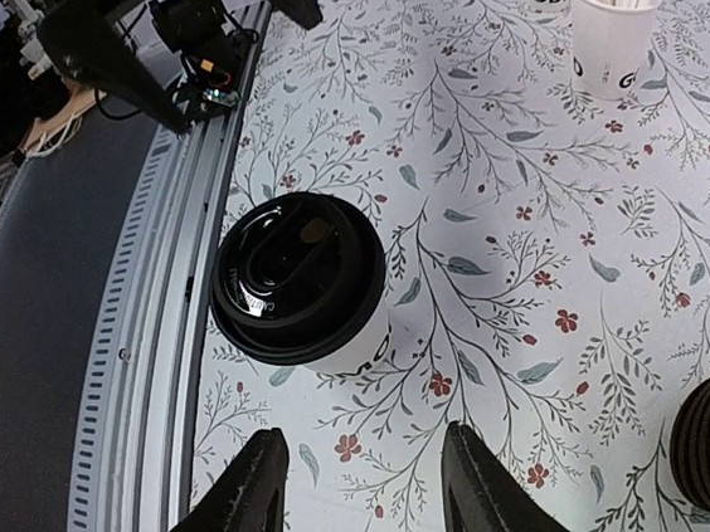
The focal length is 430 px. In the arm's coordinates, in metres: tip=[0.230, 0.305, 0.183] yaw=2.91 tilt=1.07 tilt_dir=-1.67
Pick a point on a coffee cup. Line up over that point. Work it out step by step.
Coffee cup: at (298, 267)
Where the gripper would land: (429, 469)
Error right in the picture ≈ -0.039 m
Error up in the picture ≈ 0.084 m
Picture right, in the arm's axes = (cos(yaw), sin(yaw)) = (cos(2.91), sin(2.91)) = (-0.973, 0.230)
Picture up, in the arm's axes = (-sin(yaw), cos(yaw)) = (-0.230, -0.973)
Move = error right * picture right + error up * picture up = -0.039 * (-0.973, 0.230) + 0.084 * (-0.230, -0.973) = (0.019, -0.091) m
New position = tip + move = (0.230, 0.305) + (0.019, -0.091) = (0.249, 0.214) m
Distance to move = sqrt(0.019^2 + (-0.091)^2) = 0.093 m
Lined up already (within 0.02 m)? 0.093 >= 0.02, so no
